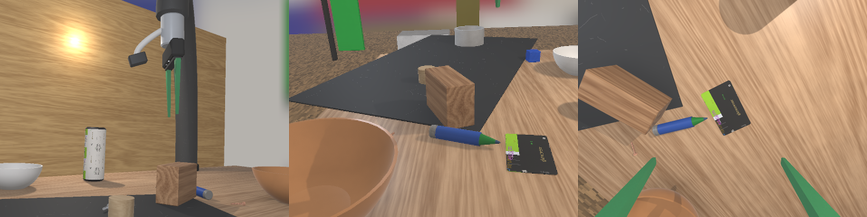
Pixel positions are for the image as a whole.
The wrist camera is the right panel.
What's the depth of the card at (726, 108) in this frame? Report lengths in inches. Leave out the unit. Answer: 11.6
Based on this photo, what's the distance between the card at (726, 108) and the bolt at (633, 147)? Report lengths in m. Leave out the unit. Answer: 0.184
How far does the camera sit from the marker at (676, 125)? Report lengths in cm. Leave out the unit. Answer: 28.6
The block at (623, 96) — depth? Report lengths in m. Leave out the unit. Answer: 0.219
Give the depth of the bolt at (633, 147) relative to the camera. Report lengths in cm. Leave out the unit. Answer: 31.5
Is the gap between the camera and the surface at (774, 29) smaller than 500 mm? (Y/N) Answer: Y
